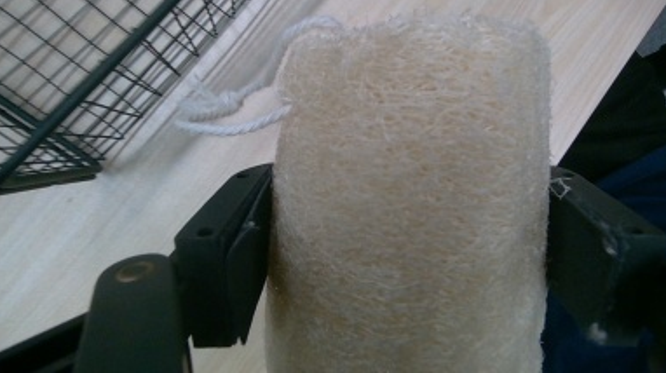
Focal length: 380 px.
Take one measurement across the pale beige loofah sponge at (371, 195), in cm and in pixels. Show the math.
Real size ≈ 5.8 cm
Edges: (274, 195), (546, 195)
Size in pixels = 546 − 274 = 272 px
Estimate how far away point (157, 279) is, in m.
0.062
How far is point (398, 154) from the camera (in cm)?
6.9
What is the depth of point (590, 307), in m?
0.072
